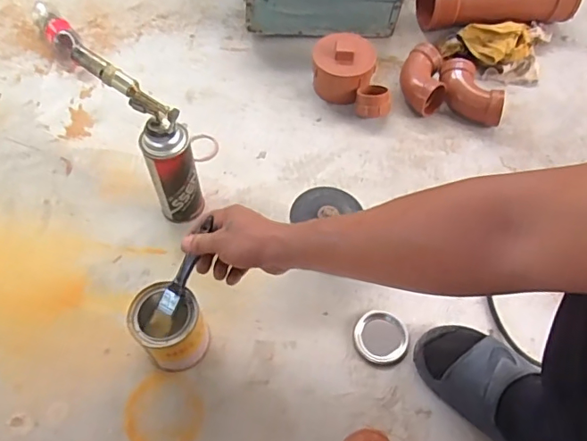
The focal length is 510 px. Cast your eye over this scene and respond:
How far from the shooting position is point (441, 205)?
41.6cm

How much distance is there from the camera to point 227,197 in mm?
806

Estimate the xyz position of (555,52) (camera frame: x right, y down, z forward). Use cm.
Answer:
(48.7, -31.3, 94.3)

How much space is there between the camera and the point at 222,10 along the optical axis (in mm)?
1046

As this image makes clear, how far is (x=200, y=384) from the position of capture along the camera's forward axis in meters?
0.645

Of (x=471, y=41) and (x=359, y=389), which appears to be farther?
(x=471, y=41)

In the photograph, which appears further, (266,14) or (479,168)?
(266,14)

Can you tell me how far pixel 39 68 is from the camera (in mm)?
948

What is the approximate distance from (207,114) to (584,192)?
68.8cm

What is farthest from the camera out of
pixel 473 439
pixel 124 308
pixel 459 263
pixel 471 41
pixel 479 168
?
pixel 471 41

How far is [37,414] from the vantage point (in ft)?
2.039

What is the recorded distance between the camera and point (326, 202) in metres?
0.684

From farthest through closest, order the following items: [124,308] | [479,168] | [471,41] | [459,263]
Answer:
[471,41], [479,168], [124,308], [459,263]

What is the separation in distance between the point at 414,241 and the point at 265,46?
0.672 metres

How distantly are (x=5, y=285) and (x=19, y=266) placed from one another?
1.25 inches

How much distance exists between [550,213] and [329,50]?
1.997 ft

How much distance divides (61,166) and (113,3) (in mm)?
432

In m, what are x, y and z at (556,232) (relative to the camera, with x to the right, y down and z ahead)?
(0.171, 0.008, 0.329)

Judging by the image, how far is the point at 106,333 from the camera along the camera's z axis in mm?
676

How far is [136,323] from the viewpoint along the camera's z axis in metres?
0.596

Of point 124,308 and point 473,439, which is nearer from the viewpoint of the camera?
point 473,439

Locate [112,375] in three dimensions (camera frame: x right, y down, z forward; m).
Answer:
(-0.232, 0.199, 0.650)

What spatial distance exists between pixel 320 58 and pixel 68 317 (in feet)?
1.850
